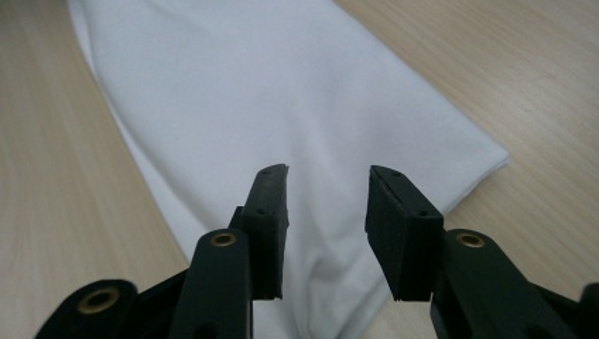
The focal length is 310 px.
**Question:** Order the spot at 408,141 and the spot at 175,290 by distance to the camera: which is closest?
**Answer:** the spot at 175,290

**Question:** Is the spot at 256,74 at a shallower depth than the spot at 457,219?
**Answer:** no

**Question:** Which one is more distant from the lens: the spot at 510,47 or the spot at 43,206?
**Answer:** the spot at 510,47

